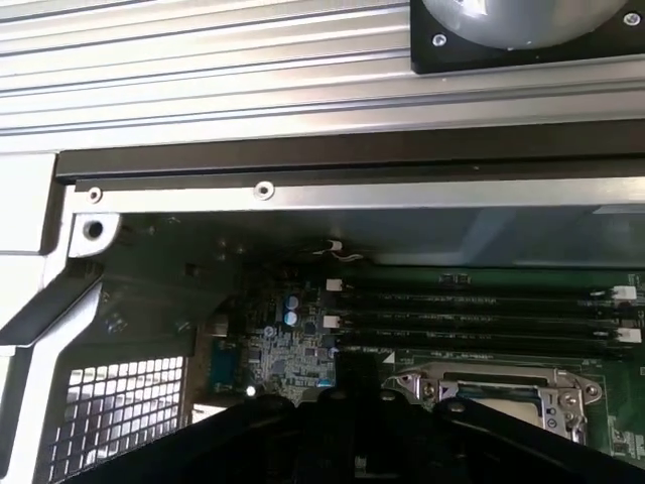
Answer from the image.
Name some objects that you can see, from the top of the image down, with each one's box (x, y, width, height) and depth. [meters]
1. green computer motherboard: [210, 264, 435, 203], 0.242 m
2. metal CPU socket: [386, 362, 216, 82], 0.199 m

